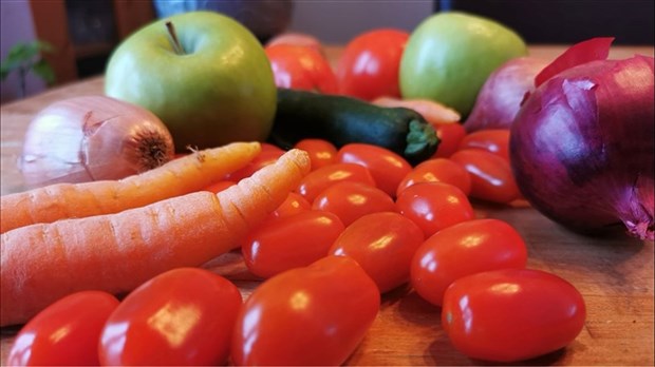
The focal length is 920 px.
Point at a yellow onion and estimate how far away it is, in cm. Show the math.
Pixel: (92, 141)
Opposite edges: (23, 149), (169, 133)
Size in pixels = sqrt((169 - 23)^2 + (149 - 133)^2) = 147 px
Real size ≈ 6.2 cm
Distance from the camera = focal length * real size / size in pixels = 920 * 6.2 / 147 = 38.8 cm
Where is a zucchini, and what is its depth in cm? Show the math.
Pixel: (352, 123)
Opposite edges: (276, 113), (438, 140)
Size in pixels = sqrt((438 - 276)^2 + (140 - 113)^2) = 164 px
Real size ≈ 8.2 cm
Distance from the camera = focal length * real size / size in pixels = 920 * 8.2 / 164 = 46.0 cm
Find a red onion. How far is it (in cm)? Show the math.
Pixel: (591, 146)
Opposite edges: (586, 232), (595, 61)
Size in pixels = sqrt((595 - 586)^2 + (232 - 61)^2) = 171 px
Real size ≈ 6.4 cm
Distance from the camera = focal length * real size / size in pixels = 920 * 6.4 / 171 = 34.4 cm
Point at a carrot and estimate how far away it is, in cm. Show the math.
Pixel: (423, 109)
Opposite edges: (376, 98), (460, 117)
Size in pixels = sqrt((460 - 376)^2 + (117 - 98)^2) = 86 px
Real size ≈ 4.4 cm
Distance from the camera = focal length * real size / size in pixels = 920 * 4.4 / 86 = 47.1 cm
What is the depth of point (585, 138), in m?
0.345
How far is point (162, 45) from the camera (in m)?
0.437
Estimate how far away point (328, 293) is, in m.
0.296
